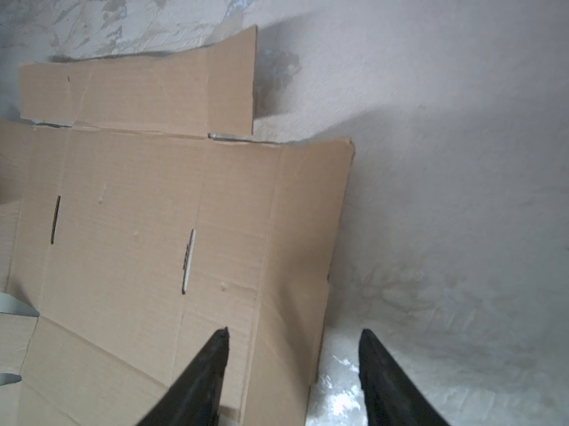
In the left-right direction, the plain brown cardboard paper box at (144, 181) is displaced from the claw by 10.6cm left.
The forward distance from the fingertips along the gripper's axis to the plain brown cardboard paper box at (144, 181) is 10.4cm.
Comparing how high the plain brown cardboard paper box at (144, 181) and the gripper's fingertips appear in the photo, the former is higher.
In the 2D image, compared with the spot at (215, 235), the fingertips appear lower.
